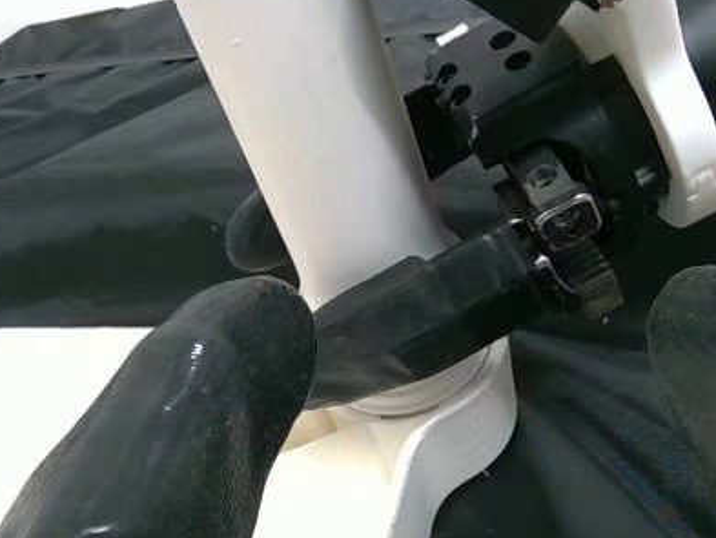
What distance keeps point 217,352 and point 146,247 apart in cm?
26.6

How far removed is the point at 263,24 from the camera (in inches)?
5.65

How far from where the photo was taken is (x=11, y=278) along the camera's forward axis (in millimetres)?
350

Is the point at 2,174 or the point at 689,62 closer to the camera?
the point at 689,62

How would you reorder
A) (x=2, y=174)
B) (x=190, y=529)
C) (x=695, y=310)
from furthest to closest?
(x=2, y=174), (x=695, y=310), (x=190, y=529)

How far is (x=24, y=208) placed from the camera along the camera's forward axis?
0.375 m

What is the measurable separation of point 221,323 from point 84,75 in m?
0.492

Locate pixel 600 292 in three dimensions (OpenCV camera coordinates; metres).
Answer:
(0.050, 0.005, 0.149)

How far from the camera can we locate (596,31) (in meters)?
0.141

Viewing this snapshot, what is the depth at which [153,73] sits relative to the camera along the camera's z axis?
49.2 cm

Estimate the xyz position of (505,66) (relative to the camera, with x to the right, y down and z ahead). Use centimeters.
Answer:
(3.3, -4.4, 15.9)

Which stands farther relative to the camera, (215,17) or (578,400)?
(578,400)

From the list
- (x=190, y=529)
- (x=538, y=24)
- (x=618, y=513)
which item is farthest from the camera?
(x=618, y=513)

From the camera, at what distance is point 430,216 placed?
17.7 centimetres

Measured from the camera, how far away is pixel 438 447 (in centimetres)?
19.7

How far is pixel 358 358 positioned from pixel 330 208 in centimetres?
3.3

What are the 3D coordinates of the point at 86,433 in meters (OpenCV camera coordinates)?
(-0.023, 0.014, 0.066)

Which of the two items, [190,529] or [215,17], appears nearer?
[190,529]

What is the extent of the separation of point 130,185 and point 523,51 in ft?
0.797

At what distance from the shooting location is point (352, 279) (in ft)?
0.567

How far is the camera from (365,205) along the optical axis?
164 millimetres

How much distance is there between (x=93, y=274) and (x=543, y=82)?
24.2 cm

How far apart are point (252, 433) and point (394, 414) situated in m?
0.119
